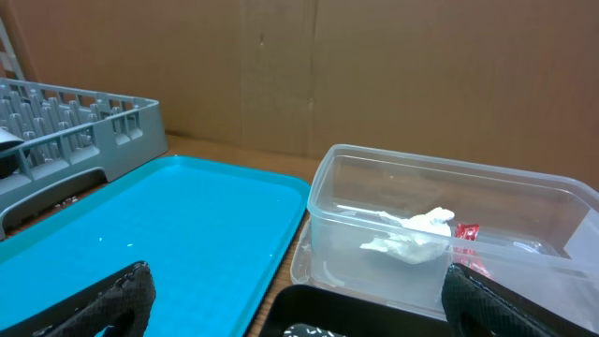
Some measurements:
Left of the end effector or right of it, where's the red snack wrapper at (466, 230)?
I'd say right.
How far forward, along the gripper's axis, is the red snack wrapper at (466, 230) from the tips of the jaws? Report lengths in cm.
Still 23.4 cm.
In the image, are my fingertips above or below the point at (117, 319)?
In the image, the fingertips are above the point at (117, 319).
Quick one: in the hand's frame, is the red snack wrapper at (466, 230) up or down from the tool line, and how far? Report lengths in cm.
Move the gripper 15.3 cm down.
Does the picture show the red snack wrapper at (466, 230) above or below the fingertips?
The red snack wrapper at (466, 230) appears above the fingertips in the picture.
